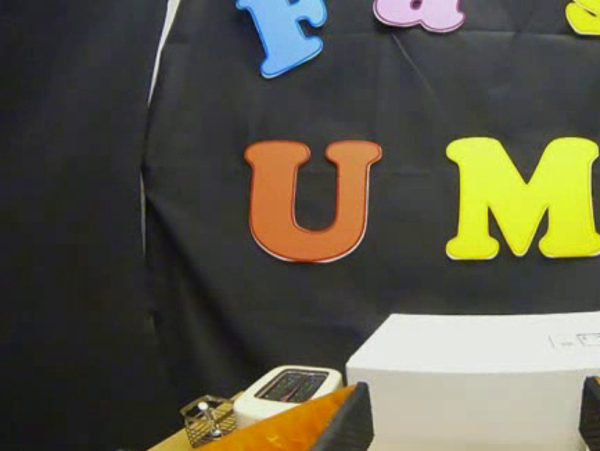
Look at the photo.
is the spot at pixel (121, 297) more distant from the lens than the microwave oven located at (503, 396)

yes

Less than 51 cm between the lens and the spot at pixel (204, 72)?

no

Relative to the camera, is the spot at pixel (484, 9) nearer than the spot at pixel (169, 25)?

yes

